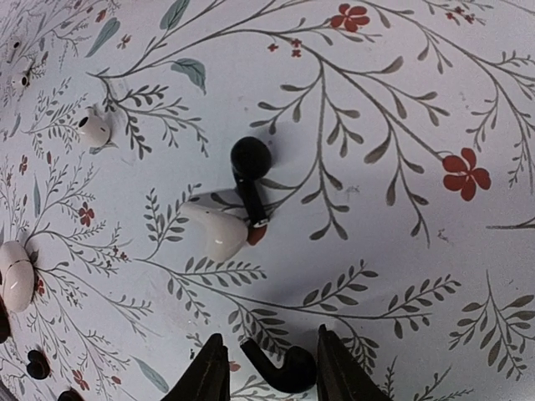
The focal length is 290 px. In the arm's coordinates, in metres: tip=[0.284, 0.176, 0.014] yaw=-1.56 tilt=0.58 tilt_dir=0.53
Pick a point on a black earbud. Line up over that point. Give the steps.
Black earbud: pixel (284, 371)
Where the gripper would land: (279, 335)
Offset right in the image ≈ 0.003 m
Offset up in the image ≈ -0.015 m
Image right, in the arm's axes = (cos(yaw), sin(yaw)) = (cos(-1.56), sin(-1.56)) = (0.011, -1.000)
Image up, in the arm's axes = (-sin(yaw), cos(yaw)) = (1.000, 0.011)
Move = offset right × image right + offset up × image up = 0.003 × (0.011, -1.000) + (-0.015) × (1.000, 0.011) = (-0.015, -0.003) m
Target = tip + move = (0.284, 0.176) + (-0.015, -0.003) = (0.269, 0.173) m
Length of the move = √((-0.015)² + (-0.003)²) = 0.015 m
Lined up before moving (within 0.02 m)? 0.015 < 0.02, so yes
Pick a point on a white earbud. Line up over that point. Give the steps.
White earbud: pixel (216, 232)
Where the gripper would land: (279, 335)
Offset right in the image ≈ -0.017 m
Offset up in the image ≈ 0.041 m
Image right, in the arm's axes = (cos(yaw), sin(yaw)) = (cos(-1.56), sin(-1.56)) = (0.011, -1.000)
Image up, in the arm's axes = (-sin(yaw), cos(yaw)) = (1.000, 0.011)
Move = offset right × image right + offset up × image up = -0.017 × (0.011, -1.000) + 0.041 × (1.000, 0.011) = (0.041, 0.017) m
Target = tip + move = (0.284, 0.176) + (0.041, 0.017) = (0.325, 0.193) m
Length of the move = √(0.041² + 0.017²) = 0.044 m
Lined up before moving (within 0.02 m)? 0.044 ≥ 0.02, so no
